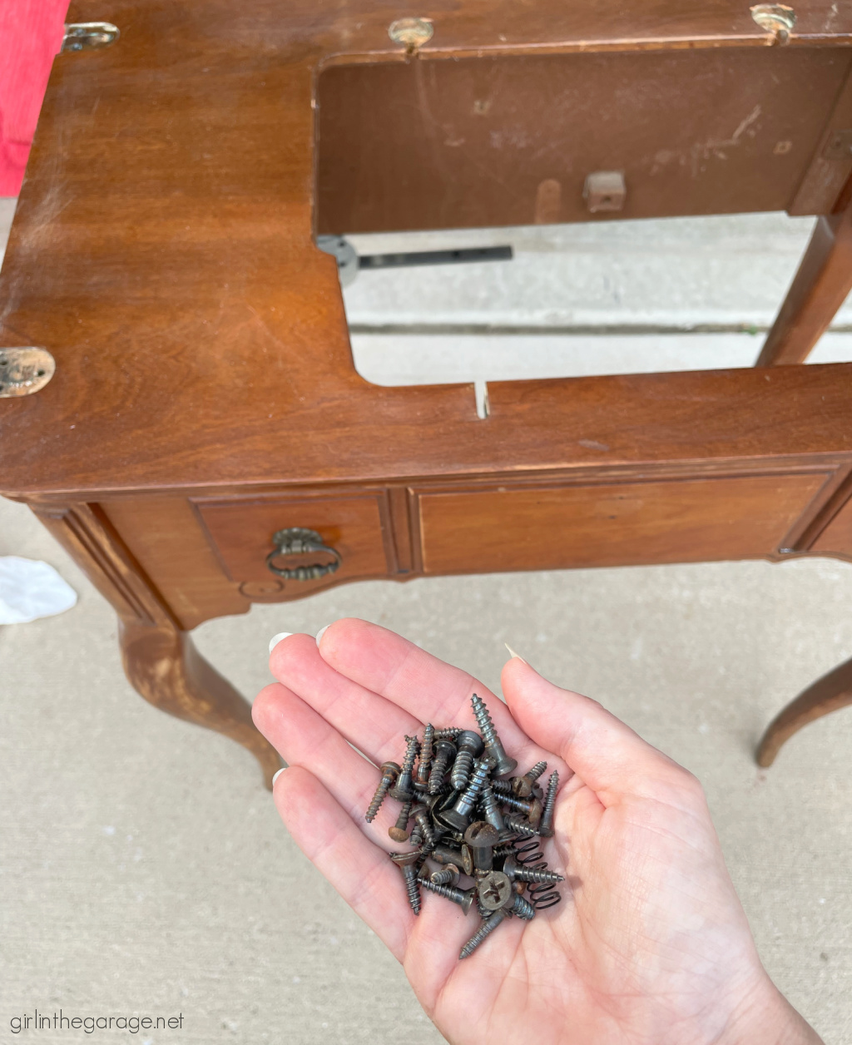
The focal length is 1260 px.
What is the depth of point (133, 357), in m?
0.364
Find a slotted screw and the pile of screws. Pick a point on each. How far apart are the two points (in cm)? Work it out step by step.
Slotted screw: at (492, 739), depth ~ 37.5 cm
Pile of screws: at (471, 824), depth ~ 36.8 cm
Gap across the image ~ 2.5 cm
Depth gap = 37.5 - 36.8 = 0.7 cm
Distance = sqrt(gap across the image**2 + depth gap**2) = sqrt(2.5**2 + 0.7**2) = 2.6 cm
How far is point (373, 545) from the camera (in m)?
0.393
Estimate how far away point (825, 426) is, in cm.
34.9
